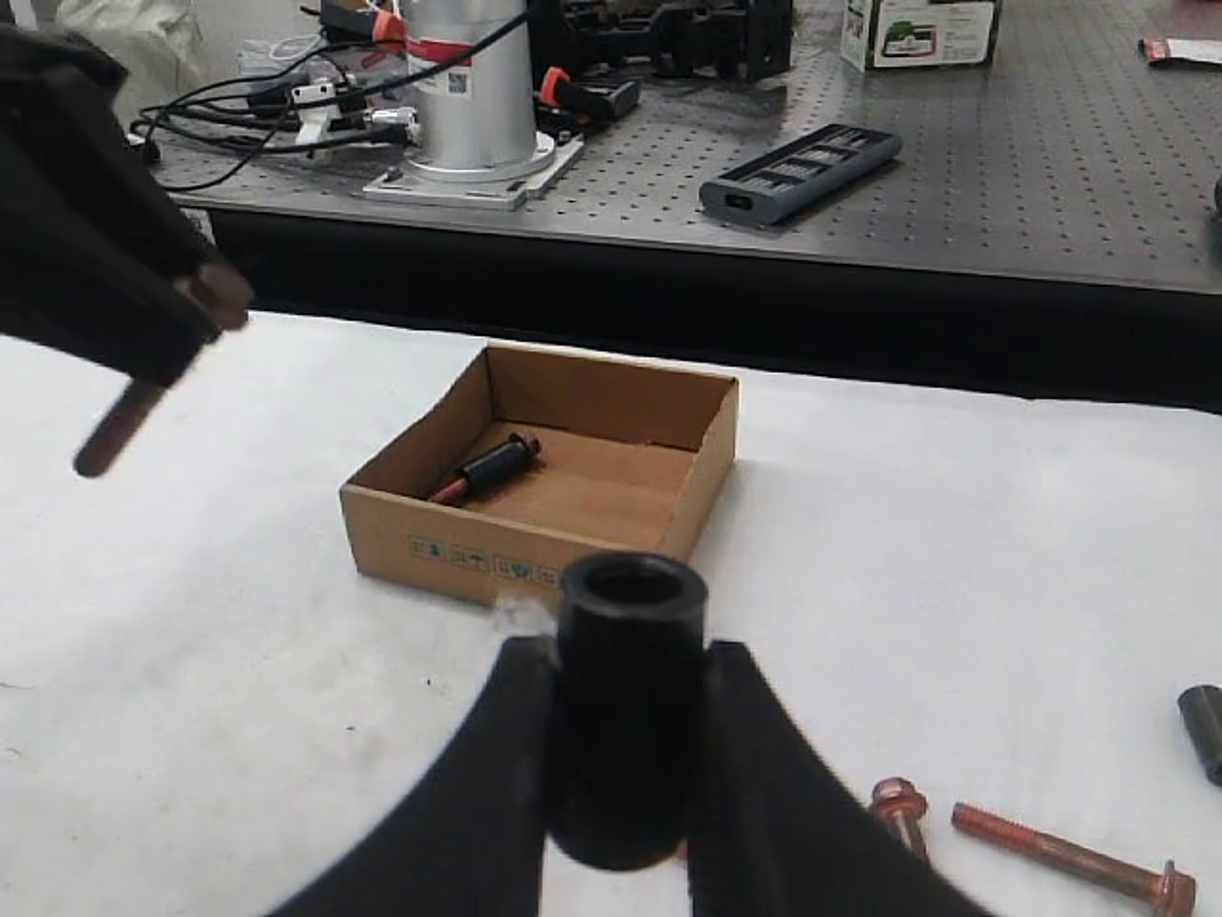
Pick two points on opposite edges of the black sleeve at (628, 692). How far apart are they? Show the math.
True size: about 3.6 cm
Edges: (616, 871), (639, 552)
Apparent size = sqrt((639 - 616)^2 + (871 - 552)^2) = 320 px
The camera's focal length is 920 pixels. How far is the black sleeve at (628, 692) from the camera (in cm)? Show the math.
Distance from the camera = focal length * true size / apparent size = 920 * 3.6 / 320 = 10.3 cm
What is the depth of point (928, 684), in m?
0.381
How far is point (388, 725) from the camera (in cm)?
37.1
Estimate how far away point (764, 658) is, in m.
0.395
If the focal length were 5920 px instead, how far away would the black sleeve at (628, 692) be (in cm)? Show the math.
Distance from the camera = focal length * true size / apparent size = 5920 * 3.6 / 320 = 66.6 cm
